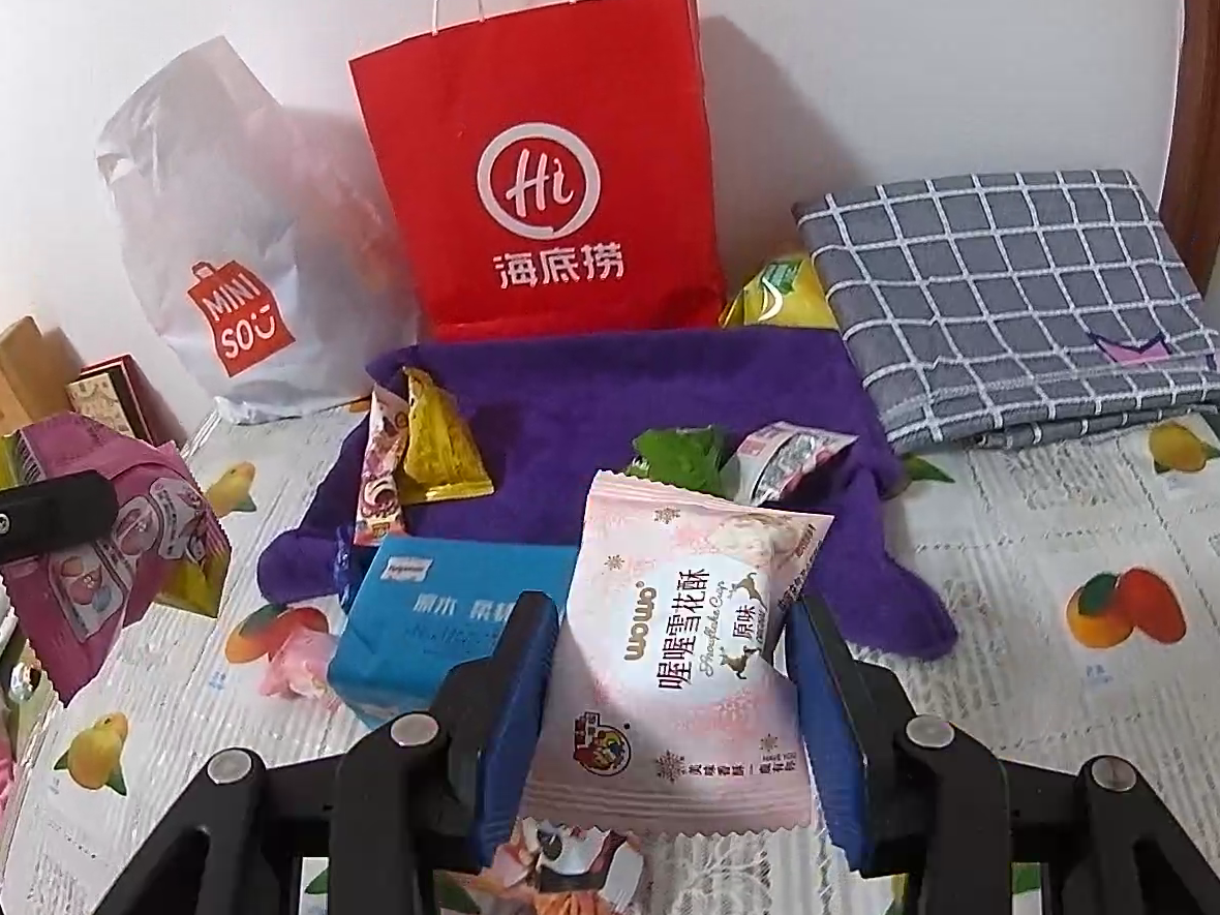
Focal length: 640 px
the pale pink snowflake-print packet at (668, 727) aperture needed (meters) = 0.042
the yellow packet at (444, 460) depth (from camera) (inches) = 15.1
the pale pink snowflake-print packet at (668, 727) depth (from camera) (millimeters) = 98
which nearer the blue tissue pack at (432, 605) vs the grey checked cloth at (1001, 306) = blue tissue pack
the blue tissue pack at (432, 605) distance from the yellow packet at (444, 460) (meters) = 0.143
